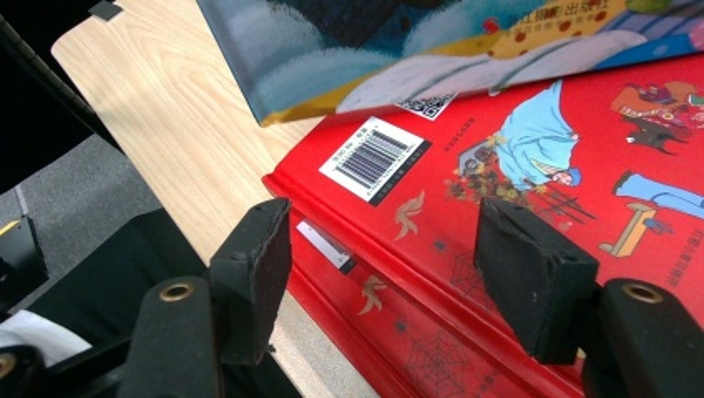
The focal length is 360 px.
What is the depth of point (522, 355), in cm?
9.5
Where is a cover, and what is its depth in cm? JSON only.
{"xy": [326, 57], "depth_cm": 13.0}
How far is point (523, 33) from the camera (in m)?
0.126
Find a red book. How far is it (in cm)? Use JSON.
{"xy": [578, 145], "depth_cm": 12.1}
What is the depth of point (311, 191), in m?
0.141
